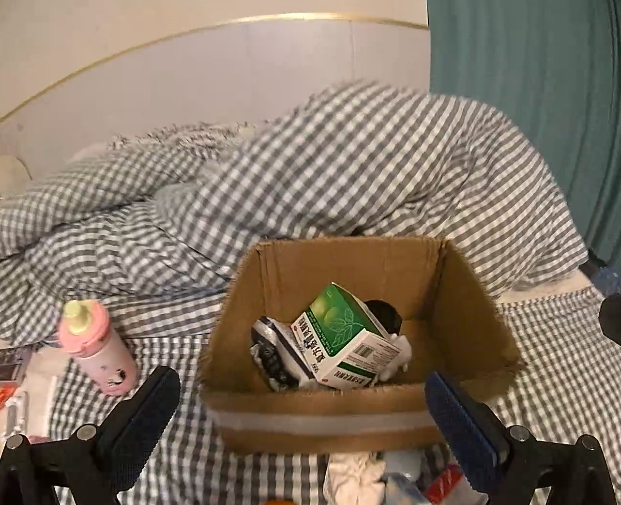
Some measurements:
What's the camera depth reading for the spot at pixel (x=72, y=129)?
The camera is 94.2 cm from the spot at pixel (x=72, y=129).
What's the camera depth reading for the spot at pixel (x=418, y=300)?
The camera is 41.8 cm from the spot at pixel (x=418, y=300).
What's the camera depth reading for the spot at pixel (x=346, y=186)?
The camera is 36.1 cm from the spot at pixel (x=346, y=186).
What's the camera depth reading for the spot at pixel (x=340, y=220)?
The camera is 37.4 cm from the spot at pixel (x=340, y=220).
